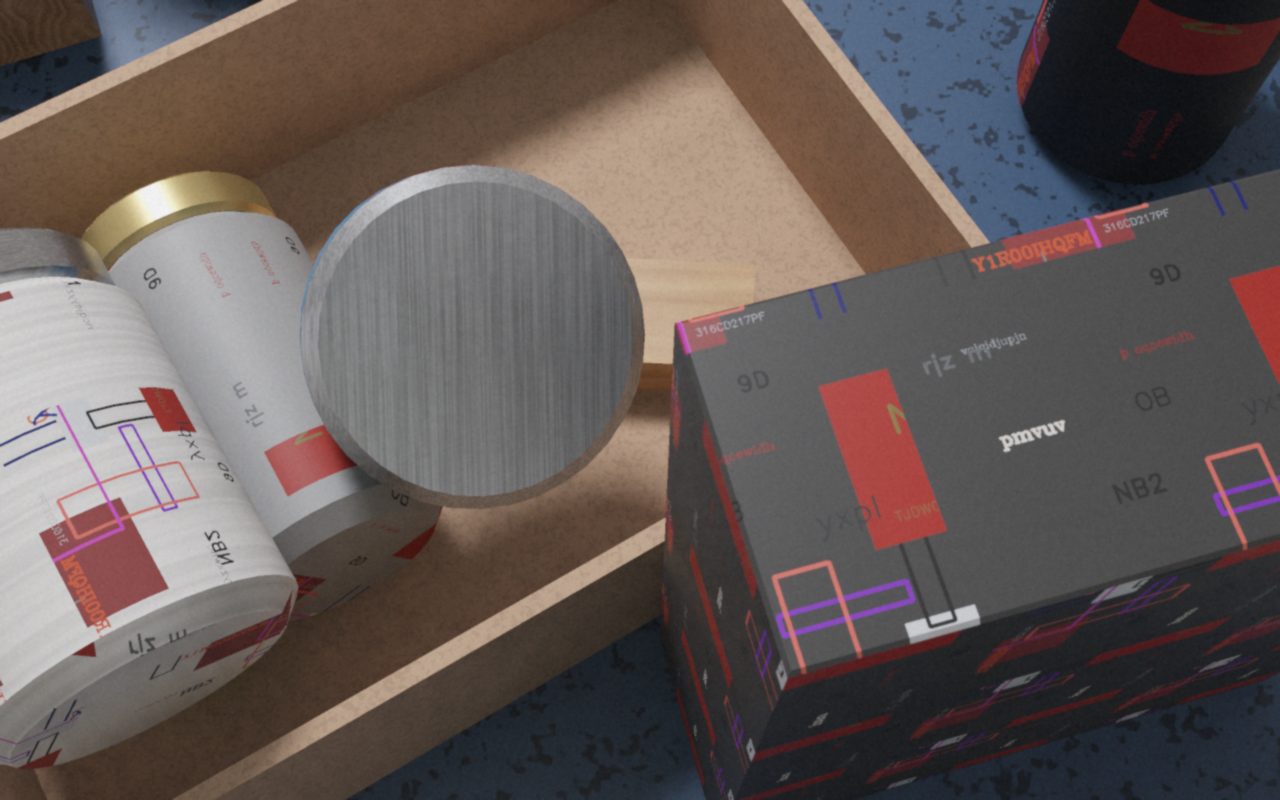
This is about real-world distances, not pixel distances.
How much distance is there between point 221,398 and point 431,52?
154 millimetres

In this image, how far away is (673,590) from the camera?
354 millimetres

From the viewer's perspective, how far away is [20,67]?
515 millimetres

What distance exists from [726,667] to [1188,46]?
24.5 centimetres

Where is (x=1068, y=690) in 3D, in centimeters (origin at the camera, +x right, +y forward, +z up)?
(9.3, 32.3, -6.3)

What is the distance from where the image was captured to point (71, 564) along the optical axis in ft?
1.036

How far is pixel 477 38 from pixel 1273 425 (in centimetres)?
33.2

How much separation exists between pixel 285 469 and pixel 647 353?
11.7 centimetres

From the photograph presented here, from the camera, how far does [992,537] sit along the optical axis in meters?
0.221

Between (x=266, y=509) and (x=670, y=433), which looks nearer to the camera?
(x=670, y=433)

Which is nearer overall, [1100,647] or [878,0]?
[1100,647]

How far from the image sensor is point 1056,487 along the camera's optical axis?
0.736 ft

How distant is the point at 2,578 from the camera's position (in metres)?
0.315

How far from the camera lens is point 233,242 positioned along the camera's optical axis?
415 mm

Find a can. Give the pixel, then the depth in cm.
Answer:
(472, 336), 36.3 cm

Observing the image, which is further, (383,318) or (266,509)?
(266,509)

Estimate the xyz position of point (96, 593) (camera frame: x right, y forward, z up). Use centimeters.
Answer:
(-11.5, 31.4, -4.1)

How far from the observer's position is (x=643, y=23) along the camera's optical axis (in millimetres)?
518
